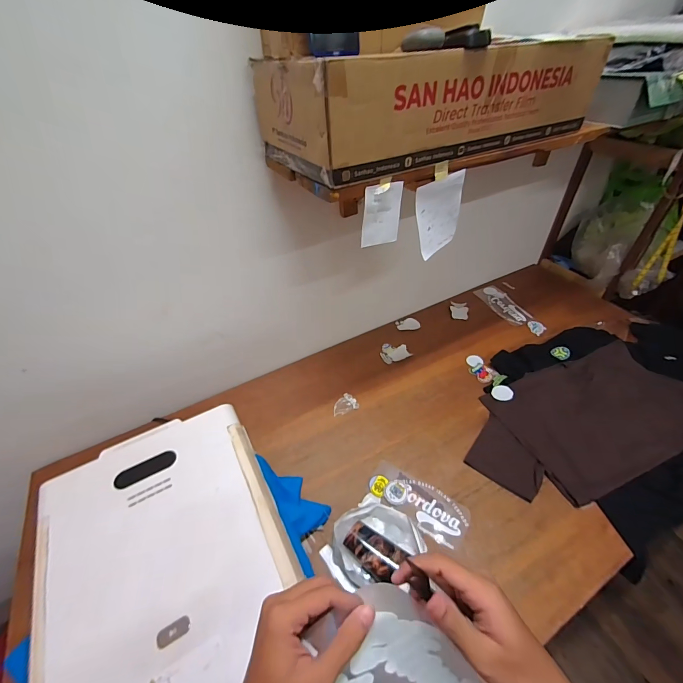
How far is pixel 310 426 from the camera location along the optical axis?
0.989 meters

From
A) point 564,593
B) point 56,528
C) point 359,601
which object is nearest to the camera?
point 359,601

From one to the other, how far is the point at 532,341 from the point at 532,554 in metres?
0.718

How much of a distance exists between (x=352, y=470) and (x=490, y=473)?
0.365 m

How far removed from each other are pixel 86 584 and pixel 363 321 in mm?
1025

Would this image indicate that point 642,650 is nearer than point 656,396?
No

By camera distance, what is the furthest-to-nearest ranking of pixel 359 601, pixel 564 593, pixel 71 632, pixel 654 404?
pixel 654 404, pixel 564 593, pixel 71 632, pixel 359 601

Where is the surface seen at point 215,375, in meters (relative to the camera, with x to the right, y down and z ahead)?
(-0.432, 0.118, 1.147)

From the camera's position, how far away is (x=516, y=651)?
25.9 cm

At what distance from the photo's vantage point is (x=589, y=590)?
0.690 m

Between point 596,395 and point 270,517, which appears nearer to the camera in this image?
point 270,517

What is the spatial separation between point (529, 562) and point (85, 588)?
863mm

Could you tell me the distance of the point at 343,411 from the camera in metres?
1.010

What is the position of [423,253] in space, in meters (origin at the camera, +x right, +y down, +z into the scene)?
(0.168, -0.181, 0.687)

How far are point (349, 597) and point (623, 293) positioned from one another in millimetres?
1547

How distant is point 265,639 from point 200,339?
942mm

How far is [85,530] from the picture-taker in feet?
2.034

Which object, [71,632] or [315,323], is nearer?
[71,632]

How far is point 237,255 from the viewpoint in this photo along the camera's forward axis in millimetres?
1046

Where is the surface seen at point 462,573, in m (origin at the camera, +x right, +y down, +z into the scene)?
(0.101, 0.194, 0.279)

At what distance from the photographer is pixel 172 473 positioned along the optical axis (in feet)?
2.298

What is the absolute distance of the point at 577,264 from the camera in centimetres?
143.1

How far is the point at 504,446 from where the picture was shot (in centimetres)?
91.8
